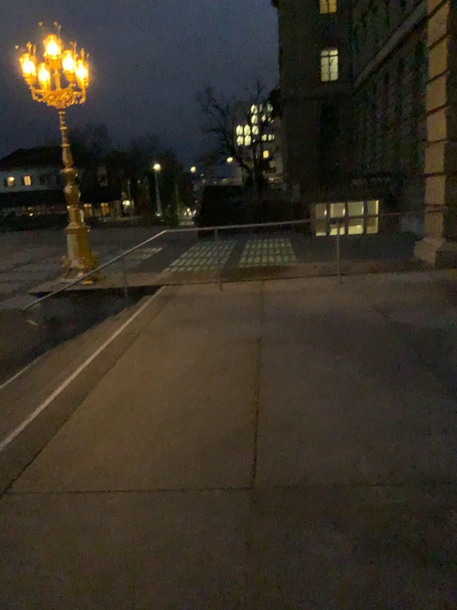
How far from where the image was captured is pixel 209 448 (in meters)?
3.15

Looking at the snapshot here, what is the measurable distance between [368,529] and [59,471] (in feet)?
5.82

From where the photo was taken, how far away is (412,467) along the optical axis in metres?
2.76

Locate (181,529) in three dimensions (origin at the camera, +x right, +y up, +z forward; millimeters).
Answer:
(-220, -1088, 2396)

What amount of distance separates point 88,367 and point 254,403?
1.98 m

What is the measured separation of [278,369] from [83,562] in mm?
2467

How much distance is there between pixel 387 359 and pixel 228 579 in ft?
9.11

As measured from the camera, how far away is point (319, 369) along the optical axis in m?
4.32

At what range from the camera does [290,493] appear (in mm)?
2611

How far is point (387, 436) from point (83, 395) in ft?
7.85

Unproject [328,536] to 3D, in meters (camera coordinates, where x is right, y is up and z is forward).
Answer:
(0.45, -1.06, 2.27)

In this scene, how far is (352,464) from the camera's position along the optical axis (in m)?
2.83

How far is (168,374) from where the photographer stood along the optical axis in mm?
4441

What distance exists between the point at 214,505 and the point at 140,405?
1439 millimetres

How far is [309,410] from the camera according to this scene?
11.7 feet

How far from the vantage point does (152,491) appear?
2734 mm

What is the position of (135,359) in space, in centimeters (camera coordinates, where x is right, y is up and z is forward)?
(-89, -59, 490)

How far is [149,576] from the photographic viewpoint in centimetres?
211
